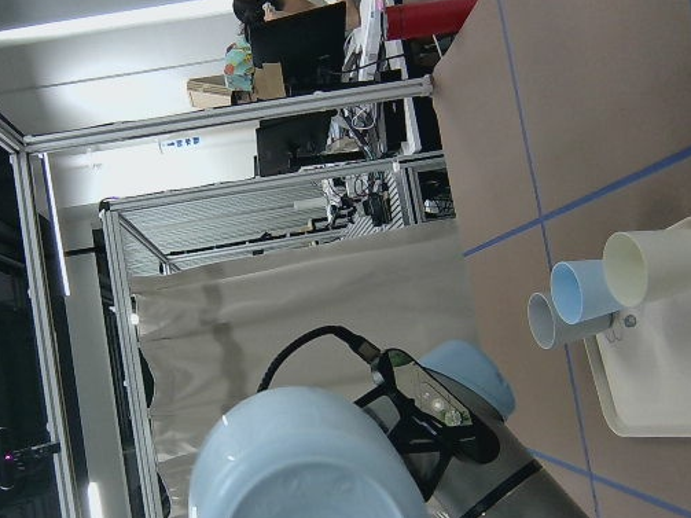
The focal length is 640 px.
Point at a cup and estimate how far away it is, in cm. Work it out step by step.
Pixel: (651, 265)
Edge pixels: (656, 231), (670, 296)
Size in pixels = sqrt((670 - 656)^2 + (296 - 231)^2) = 66 px
Real size: about 6.4 cm
Distance from the camera = focal length * real size / size in pixels = 640 * 6.4 / 66 = 62.1 cm
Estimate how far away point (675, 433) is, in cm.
72.4
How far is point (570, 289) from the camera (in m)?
0.763
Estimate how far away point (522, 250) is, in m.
1.074
